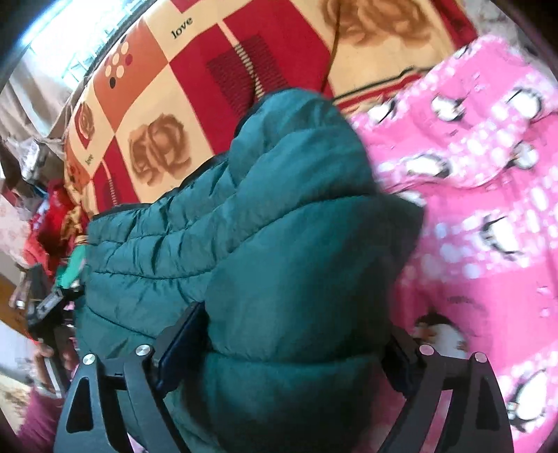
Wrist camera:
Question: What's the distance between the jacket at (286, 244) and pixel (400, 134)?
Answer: 0.239 m

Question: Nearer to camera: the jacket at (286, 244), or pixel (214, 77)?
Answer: The jacket at (286, 244)

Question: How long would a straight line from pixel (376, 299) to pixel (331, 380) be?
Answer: 0.035 m

